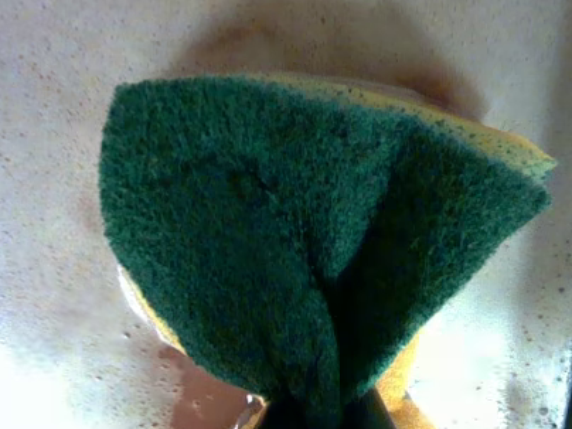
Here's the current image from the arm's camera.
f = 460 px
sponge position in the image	x=299, y=227
